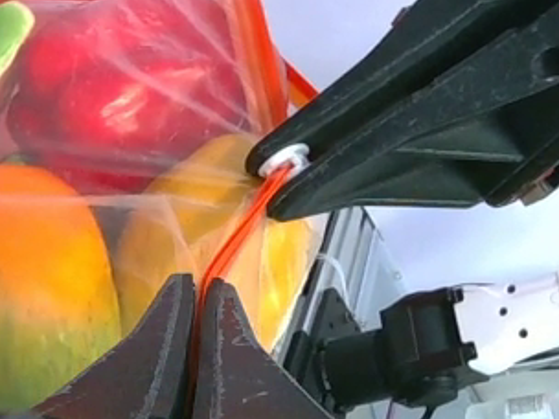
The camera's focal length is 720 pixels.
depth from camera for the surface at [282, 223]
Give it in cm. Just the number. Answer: 20.1
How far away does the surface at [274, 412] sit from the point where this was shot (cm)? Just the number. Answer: 8.2
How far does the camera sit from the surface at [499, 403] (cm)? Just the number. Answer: 94.9
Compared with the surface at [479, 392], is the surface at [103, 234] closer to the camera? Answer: yes
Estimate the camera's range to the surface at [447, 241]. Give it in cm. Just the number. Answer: 92.3
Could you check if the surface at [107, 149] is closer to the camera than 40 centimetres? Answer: yes
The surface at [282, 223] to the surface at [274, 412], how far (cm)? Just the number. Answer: 12.1
